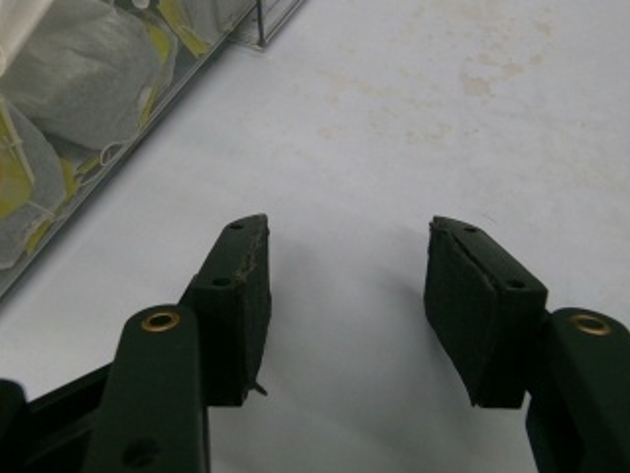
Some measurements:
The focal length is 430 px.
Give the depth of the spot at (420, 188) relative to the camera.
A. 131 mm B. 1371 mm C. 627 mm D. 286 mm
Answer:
A
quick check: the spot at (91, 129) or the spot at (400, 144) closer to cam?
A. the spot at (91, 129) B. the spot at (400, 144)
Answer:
A
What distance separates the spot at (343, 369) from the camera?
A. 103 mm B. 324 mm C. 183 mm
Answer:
A
